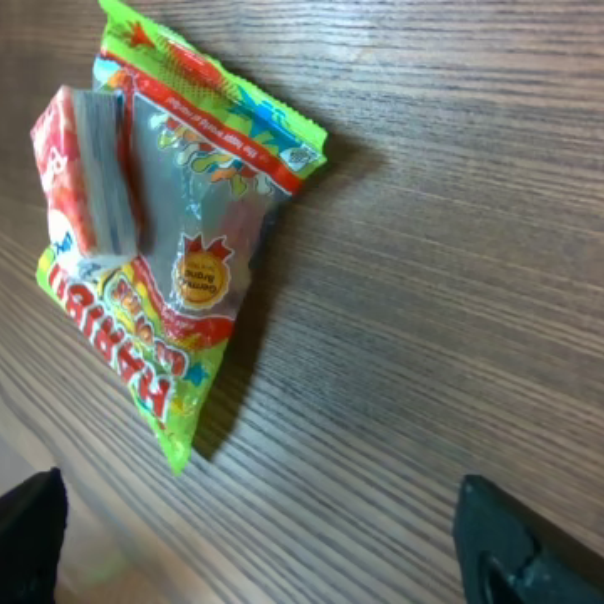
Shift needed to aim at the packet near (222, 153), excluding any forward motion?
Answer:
1.5 cm left; 3.7 cm up.
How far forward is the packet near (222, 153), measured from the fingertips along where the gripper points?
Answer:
13.3 cm.
